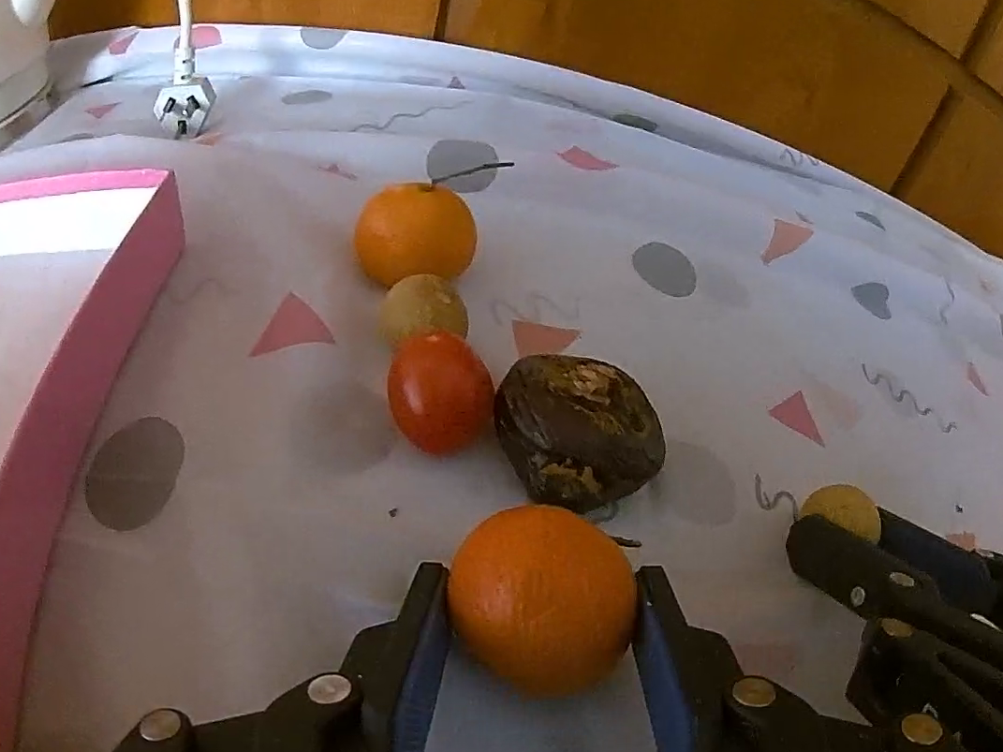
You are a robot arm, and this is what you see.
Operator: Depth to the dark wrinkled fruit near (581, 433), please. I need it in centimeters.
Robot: That's 13.8 cm.
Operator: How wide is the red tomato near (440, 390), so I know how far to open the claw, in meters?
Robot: About 0.026 m, judging by the image.
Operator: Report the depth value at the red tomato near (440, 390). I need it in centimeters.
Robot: Close to 13.5 cm.
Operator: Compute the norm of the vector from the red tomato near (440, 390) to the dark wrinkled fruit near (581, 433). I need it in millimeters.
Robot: Somewhere around 35 mm.
